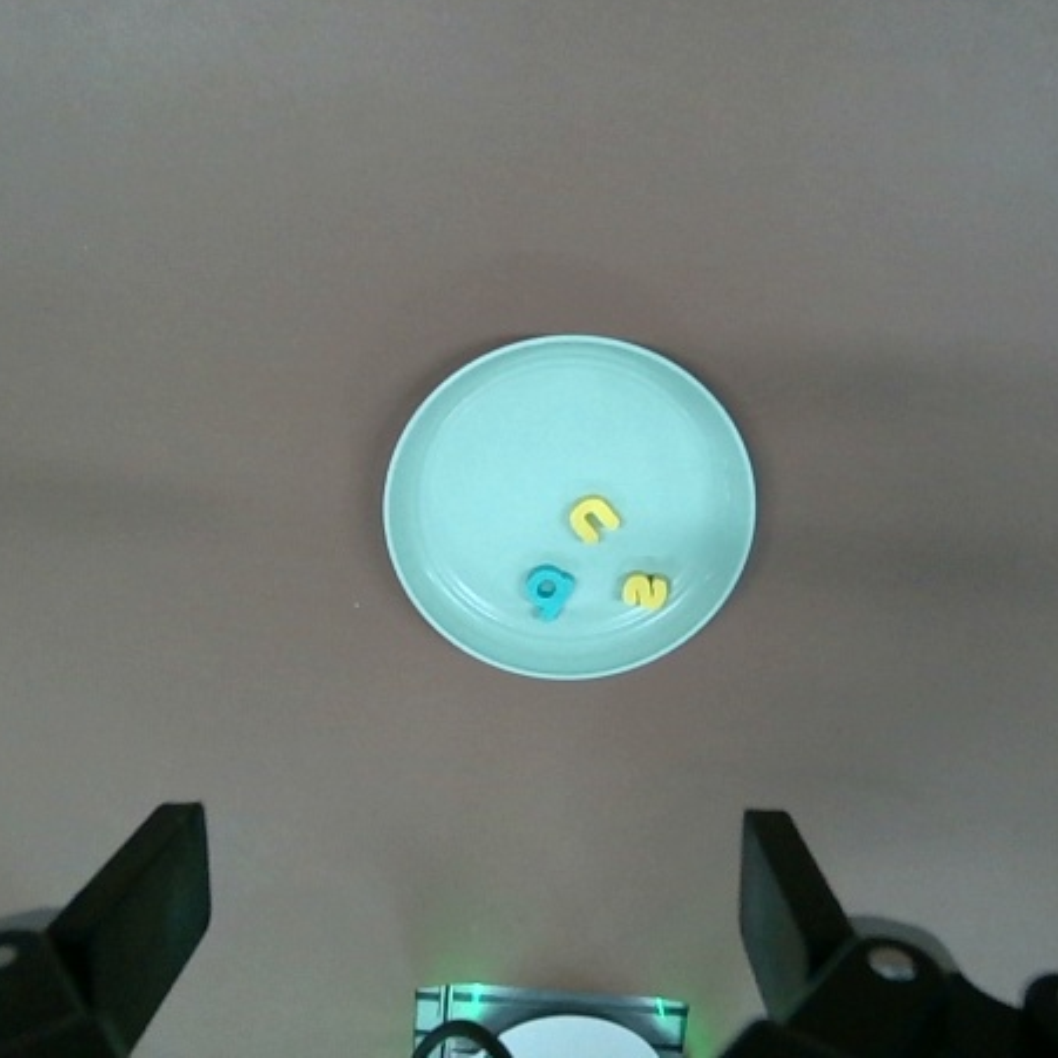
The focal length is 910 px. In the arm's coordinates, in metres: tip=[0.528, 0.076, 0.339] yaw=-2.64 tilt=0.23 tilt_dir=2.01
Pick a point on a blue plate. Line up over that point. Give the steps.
Blue plate: at (545, 425)
Spot straight below the gripper: (522, 395)
Offset right in the picture ≈ 0.012 m
Offset up in the picture ≈ -0.017 m
Picture right, in the arm's axes = (cos(yaw), sin(yaw)) = (cos(-2.64), sin(-2.64)) = (-0.877, -0.481)
Picture up, in the arm's axes = (-sin(yaw), cos(yaw)) = (0.481, -0.877)
Move = offset right × picture right + offset up × picture up = 0.012 × (-0.877, -0.481) + (-0.017) × (0.481, -0.877) = (-0.019, 0.009) m
New position = tip + move = (0.528, 0.076) + (-0.019, 0.009) = (0.509, 0.085) m
Length of the move = √((-0.019)² + 0.009²) = 0.021 m
Lined up already (within 0.02 m)? 0.021 ≥ 0.02, so no
